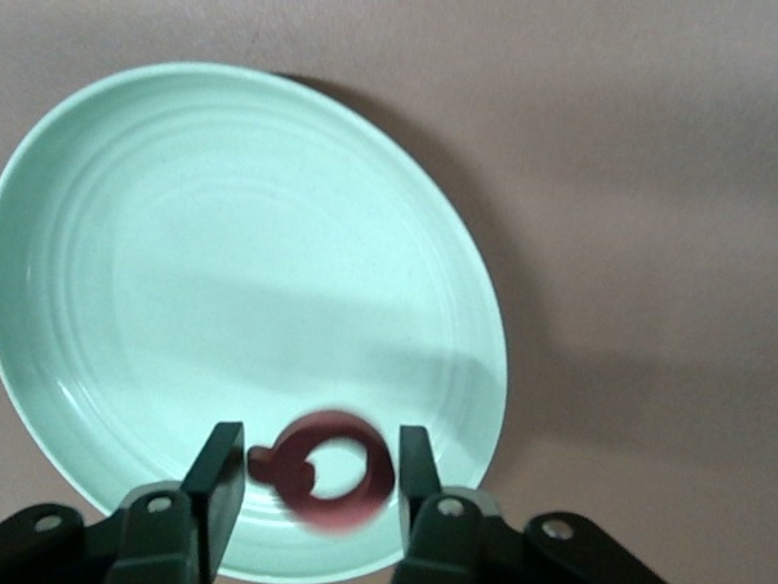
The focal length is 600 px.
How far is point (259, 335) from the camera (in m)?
0.228
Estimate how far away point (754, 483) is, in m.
0.204
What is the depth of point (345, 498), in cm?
15.4
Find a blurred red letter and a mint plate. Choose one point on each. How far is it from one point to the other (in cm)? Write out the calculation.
Blurred red letter: pixel (329, 475), depth ≈ 23.4 cm
Mint plate: pixel (216, 272), depth ≈ 22.6 cm
Difference in the image plane ≈ 9.1 cm
Depth difference = 23.4 - 22.6 = 0.8 cm
Total distance = sqrt(difference in the image plane^2 + depth difference^2) = sqrt(9.1^2 + 0.8^2) = 9.1 cm
